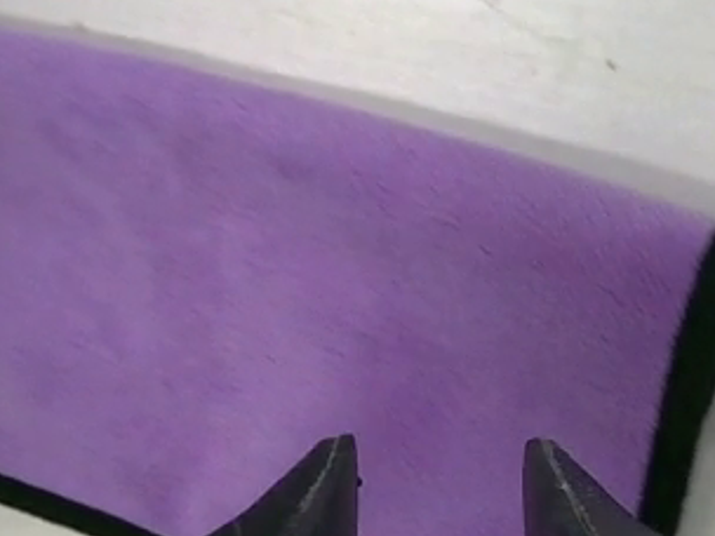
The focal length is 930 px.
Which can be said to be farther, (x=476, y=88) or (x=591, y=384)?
(x=476, y=88)

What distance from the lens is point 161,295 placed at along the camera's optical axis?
276 millimetres

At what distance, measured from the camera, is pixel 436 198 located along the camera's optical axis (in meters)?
0.21

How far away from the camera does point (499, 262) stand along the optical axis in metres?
0.21

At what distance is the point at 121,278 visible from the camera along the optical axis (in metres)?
0.28

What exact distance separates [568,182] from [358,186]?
0.05 meters

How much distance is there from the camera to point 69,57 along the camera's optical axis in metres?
0.28

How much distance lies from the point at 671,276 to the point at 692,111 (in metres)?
0.04

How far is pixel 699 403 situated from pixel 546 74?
0.08 metres

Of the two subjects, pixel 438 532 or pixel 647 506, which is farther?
pixel 438 532

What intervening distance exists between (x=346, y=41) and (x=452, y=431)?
4.02 inches

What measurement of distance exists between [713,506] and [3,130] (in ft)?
0.75

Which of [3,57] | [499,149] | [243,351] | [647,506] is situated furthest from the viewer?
[3,57]

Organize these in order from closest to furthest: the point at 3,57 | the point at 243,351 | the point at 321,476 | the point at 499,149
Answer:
the point at 321,476, the point at 499,149, the point at 243,351, the point at 3,57

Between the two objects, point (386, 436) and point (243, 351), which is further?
point (243, 351)

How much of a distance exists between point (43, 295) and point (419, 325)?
0.13 m

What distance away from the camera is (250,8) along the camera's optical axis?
9.91 inches

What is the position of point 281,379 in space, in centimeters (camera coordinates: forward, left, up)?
(26.0, 2.1, -3.1)

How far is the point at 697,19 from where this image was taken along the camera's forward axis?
19.8 centimetres

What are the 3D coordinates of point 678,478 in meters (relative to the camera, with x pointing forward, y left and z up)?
(0.197, -0.071, -0.047)

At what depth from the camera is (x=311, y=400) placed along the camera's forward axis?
25.5 centimetres

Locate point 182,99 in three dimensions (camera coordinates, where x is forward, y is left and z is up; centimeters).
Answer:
(26.0, 4.7, 4.5)

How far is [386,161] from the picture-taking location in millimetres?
221
